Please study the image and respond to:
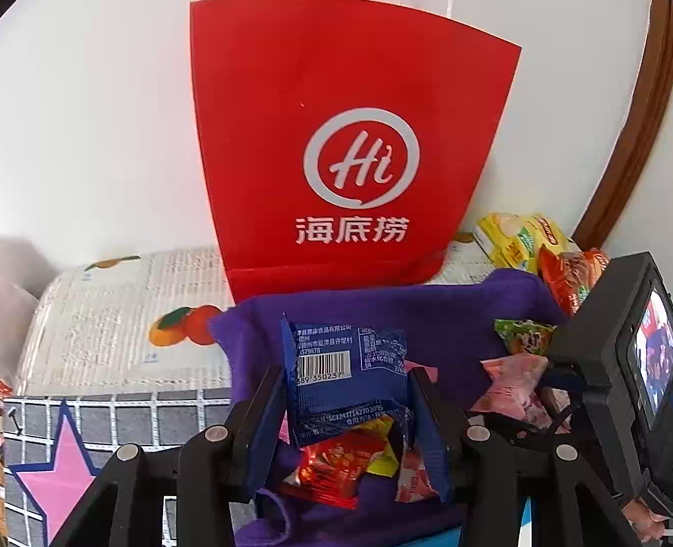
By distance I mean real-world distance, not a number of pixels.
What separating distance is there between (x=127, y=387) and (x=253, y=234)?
0.18 m

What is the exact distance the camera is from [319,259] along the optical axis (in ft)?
0.91

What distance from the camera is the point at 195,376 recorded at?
0.24m

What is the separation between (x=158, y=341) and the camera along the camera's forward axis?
0.863 feet

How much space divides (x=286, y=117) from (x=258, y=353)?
17.5 centimetres

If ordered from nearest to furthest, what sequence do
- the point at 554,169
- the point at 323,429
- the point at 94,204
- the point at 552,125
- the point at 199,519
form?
the point at 199,519 < the point at 323,429 < the point at 94,204 < the point at 552,125 < the point at 554,169

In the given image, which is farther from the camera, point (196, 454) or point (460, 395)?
point (460, 395)

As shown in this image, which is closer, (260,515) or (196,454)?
(196,454)

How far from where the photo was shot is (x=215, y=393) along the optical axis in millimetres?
231

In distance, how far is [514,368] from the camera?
0.751ft

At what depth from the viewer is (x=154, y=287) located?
310mm

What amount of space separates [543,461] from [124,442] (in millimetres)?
279

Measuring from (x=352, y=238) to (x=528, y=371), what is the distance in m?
0.19

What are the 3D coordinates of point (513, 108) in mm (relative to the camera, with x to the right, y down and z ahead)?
(231, -225, 322)

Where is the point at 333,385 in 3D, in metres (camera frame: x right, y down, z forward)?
(-0.001, 0.039, 0.103)

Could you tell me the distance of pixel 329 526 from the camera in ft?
0.52

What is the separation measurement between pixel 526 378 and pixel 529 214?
15.09 inches

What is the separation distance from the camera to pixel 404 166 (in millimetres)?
219

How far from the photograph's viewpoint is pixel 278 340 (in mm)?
259

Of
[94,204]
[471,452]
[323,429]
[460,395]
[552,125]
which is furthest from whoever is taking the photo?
[552,125]

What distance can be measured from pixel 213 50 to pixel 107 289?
0.30m

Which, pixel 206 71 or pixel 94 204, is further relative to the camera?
pixel 94 204

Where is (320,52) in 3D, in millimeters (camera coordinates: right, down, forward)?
(-10, -131, 149)
